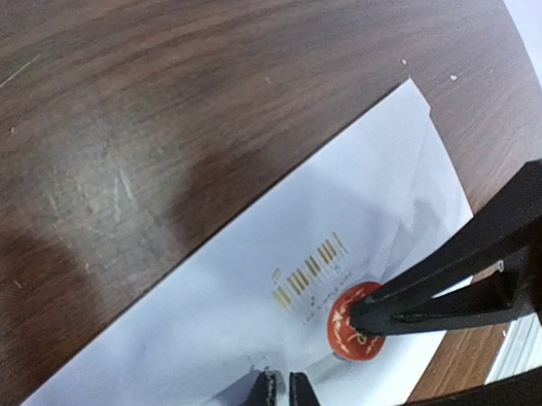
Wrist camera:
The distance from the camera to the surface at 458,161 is 18.0 cm.
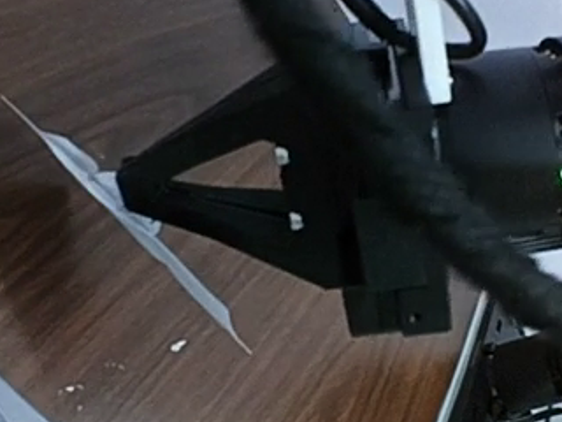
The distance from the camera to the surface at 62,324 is 23.2 cm.
